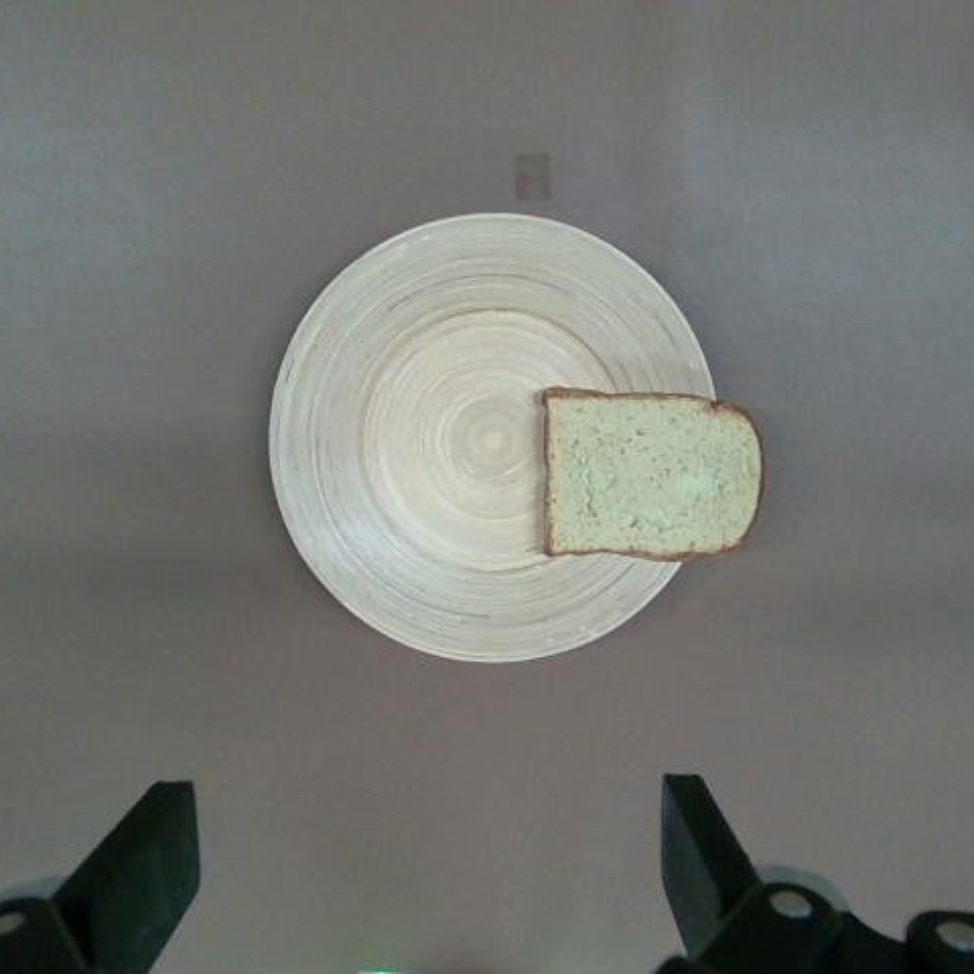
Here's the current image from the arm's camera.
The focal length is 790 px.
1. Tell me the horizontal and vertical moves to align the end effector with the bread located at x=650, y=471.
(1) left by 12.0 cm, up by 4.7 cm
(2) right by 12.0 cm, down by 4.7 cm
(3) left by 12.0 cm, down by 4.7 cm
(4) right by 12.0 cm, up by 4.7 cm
4
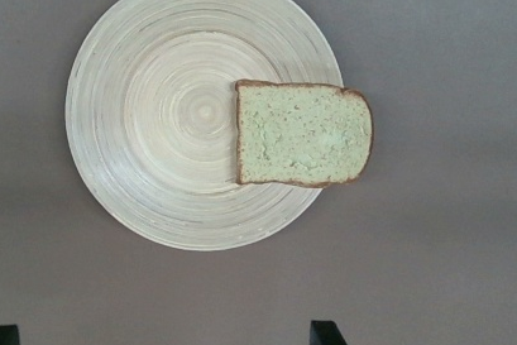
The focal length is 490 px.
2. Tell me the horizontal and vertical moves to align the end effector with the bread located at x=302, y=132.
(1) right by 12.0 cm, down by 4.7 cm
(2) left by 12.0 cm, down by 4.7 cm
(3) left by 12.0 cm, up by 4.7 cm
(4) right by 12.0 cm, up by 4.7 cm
4
